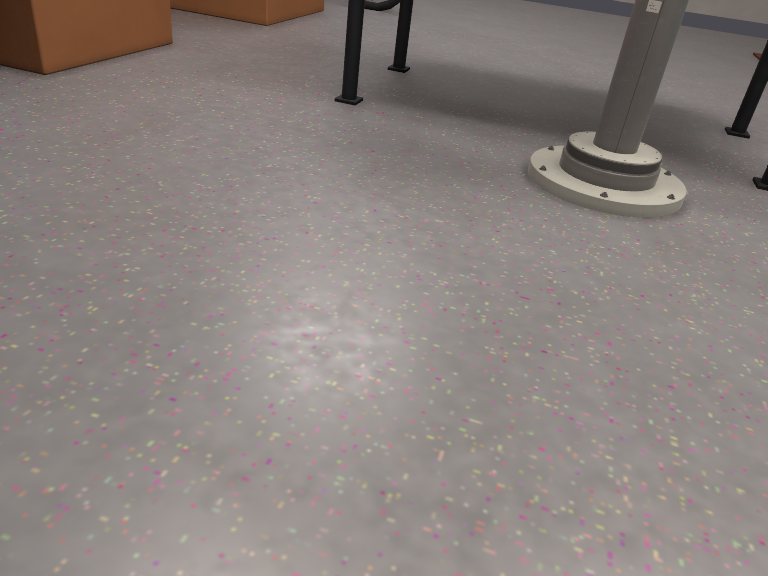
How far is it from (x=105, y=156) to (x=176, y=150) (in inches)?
8.60

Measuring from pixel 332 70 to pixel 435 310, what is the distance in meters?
2.19

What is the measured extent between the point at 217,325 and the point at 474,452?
1.885 ft

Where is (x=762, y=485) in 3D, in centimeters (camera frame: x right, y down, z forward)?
(64.3, 33.6, 104.4)

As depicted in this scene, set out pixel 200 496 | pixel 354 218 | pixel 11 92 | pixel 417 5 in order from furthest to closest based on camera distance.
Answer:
pixel 417 5 > pixel 11 92 > pixel 354 218 > pixel 200 496

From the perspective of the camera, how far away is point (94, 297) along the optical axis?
128.8 centimetres

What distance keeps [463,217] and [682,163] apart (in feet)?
4.04

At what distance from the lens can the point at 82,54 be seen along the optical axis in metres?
2.72

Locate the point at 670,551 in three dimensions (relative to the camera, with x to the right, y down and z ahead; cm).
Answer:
(42.5, 39.1, 91.1)

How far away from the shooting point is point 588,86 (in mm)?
3540

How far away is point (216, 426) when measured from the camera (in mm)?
1021

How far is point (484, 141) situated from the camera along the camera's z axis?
2466 mm

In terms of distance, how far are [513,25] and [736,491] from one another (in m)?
4.97

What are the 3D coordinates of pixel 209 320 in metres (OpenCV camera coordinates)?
(-0.359, 0.067, 1.265)

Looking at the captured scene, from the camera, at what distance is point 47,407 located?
1016mm

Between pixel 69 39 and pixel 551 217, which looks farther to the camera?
pixel 69 39

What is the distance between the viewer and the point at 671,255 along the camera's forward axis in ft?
5.79

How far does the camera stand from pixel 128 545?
2.704 ft

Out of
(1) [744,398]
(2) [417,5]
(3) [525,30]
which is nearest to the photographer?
(1) [744,398]

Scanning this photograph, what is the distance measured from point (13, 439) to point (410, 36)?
393.5 centimetres

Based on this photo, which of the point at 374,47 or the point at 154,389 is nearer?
the point at 154,389

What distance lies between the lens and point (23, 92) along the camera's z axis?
235.1 cm
